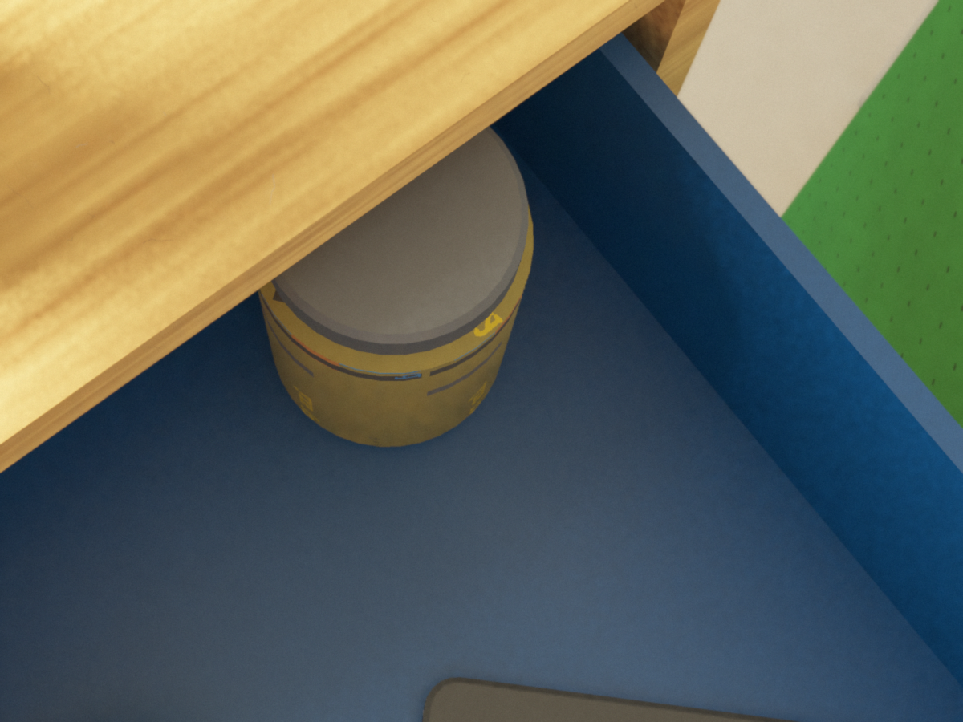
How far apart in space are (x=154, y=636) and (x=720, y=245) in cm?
21.2

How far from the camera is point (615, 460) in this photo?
51.9 cm

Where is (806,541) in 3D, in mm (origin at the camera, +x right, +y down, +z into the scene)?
(106, 59, 517)

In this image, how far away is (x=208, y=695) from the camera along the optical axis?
492 mm

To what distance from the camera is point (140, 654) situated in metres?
0.493

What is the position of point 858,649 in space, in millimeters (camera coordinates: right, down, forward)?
(121, 93, 509)

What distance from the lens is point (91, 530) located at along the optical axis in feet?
1.647

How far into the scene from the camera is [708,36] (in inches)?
78.54

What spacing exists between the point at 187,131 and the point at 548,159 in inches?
7.05

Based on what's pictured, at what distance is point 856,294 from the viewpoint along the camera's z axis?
868mm

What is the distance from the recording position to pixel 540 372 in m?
0.525

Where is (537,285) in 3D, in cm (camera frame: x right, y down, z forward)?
(1.9, -2.5, 53.3)

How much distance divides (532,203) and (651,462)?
9.7cm

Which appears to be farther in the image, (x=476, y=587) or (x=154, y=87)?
(x=476, y=587)

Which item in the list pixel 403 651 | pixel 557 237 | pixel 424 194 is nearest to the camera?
pixel 424 194

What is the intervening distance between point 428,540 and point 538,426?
2.05 inches

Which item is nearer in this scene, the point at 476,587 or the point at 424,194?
the point at 424,194

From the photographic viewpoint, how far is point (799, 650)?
50.7 cm

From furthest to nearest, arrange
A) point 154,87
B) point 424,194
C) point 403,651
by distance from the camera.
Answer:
point 403,651
point 424,194
point 154,87

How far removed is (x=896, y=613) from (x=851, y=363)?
12.6 cm

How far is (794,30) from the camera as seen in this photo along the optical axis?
78.93 inches

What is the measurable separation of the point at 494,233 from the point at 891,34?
1.730 meters
